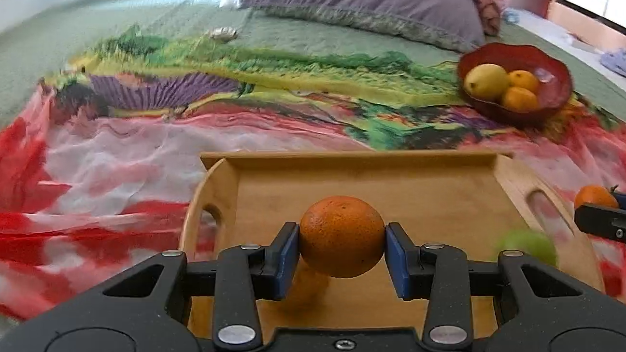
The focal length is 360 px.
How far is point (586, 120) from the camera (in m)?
0.554
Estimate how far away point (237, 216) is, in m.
0.324
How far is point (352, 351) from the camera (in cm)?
5.7
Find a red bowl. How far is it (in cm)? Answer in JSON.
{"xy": [554, 94], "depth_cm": 56.0}
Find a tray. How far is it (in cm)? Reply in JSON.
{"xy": [460, 199], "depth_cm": 37.5}
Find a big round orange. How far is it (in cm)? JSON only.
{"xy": [342, 232], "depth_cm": 12.9}
